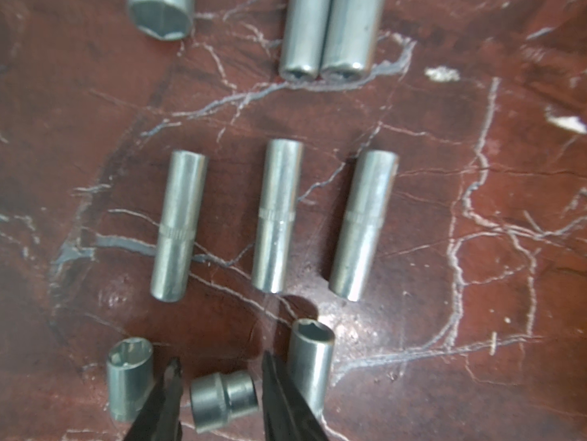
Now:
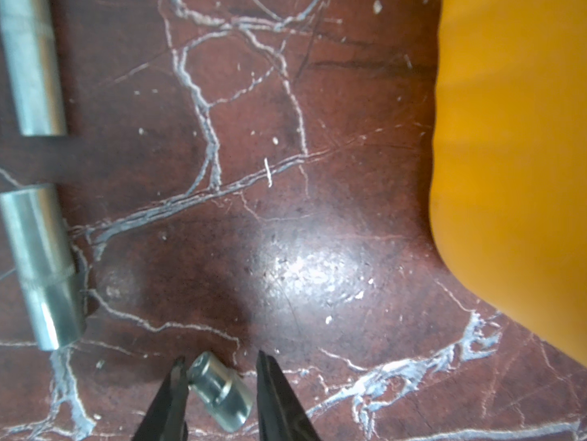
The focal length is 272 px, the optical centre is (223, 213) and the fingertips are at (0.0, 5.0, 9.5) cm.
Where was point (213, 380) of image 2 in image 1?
out of view
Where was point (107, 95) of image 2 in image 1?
[388, 262]
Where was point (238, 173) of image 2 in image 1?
[469, 339]
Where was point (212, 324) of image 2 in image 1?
out of view
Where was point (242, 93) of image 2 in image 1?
[493, 280]
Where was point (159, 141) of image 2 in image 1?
[416, 303]
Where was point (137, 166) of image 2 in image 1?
[391, 319]
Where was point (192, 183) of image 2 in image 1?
[430, 340]
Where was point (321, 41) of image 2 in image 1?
[569, 253]
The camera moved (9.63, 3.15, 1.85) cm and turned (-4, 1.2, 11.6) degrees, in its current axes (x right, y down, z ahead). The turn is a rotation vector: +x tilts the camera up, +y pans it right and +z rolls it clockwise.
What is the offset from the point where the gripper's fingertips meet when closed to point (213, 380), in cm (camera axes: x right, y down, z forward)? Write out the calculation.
Same point in image 1: out of view, so can't triangulate
Estimated depth ≈ 9.9 cm
Right of the camera ≈ -0.4 cm
Down from the camera ≈ 5.7 cm
Offset = (right, down, depth) − fingertips = (-0.4, 5.7, 9.9) − (0.0, 5.0, 9.5) = (-0.4, 0.7, 0.4) cm
Would closing now pinch that exact spot? yes
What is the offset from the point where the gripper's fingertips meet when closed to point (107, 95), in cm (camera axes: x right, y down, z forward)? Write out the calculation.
Same point in image 1: (388, 262)
Lens distortion: small
With the camera's turn undone = (388, 262) rotated by (4, -1.2, -11.6) degrees = (384, 209)
Disparity in x = 384 − 107 = 277 px
Pixels from centre = 384 − 223 = 161 px
Depth = (focal length × move right − pixels from centre × move ahead) / disparity = (272 × 9.63 − 161 × 1.85) / 277 = (2619.36 − 297.85) / 277 = 2321.51 / 277 = 8.4 cm
Right of the camera ≈ -3.6 cm
Down from the camera ≈ -3.4 cm
Offset = (right, down, depth) − fingertips = (-3.6, -3.4, 8.4) − (0.0, 5.0, 9.5) = (-3.6, -8.4, -1.1) cm
Would closing now pinch that exact spot? no
